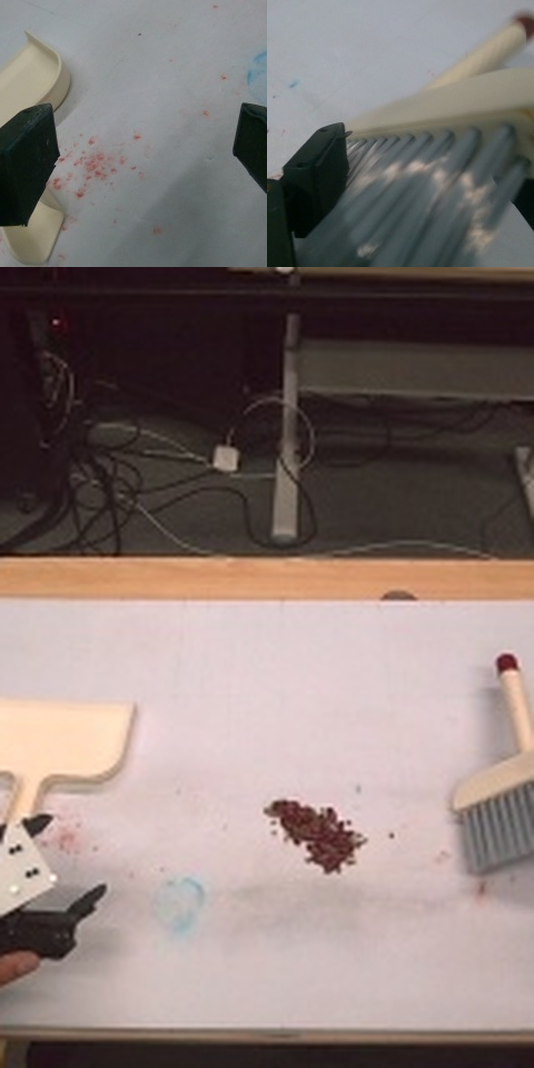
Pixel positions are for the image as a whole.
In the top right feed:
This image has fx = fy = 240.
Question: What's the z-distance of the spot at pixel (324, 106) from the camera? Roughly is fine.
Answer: 22cm

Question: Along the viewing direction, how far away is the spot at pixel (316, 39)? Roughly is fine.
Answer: 29cm

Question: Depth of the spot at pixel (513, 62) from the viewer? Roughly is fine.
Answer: 23cm

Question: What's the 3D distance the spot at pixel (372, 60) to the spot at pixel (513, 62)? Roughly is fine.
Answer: 14cm

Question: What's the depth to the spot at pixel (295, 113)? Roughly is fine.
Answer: 22cm

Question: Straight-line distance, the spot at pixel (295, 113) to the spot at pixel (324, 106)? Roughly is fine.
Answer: 3cm

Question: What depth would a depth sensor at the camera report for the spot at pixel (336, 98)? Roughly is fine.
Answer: 23cm

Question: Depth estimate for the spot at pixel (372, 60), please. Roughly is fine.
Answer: 26cm

